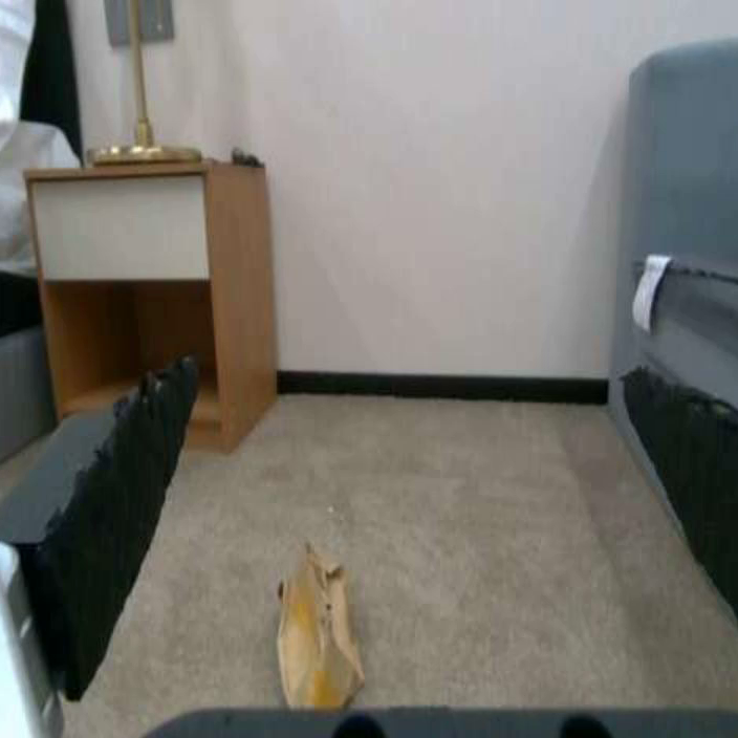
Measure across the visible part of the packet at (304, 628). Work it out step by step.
Real size ≈ 8.9 cm
Edges: (276, 632), (351, 622)
Apparent size = sqrt((351 - 276)^2 + (632 - 622)^2) = 76 px
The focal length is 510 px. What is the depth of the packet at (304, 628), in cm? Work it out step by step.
Depth = focal length * real size / apparent size = 510 * 8.9 / 76 = 59.7 cm
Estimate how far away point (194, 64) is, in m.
1.258
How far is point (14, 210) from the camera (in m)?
1.064
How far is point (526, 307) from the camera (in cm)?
122.6
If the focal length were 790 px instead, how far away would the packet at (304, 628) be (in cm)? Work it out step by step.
Depth = focal length * real size / apparent size = 790 * 8.9 / 76 = 92.5 cm
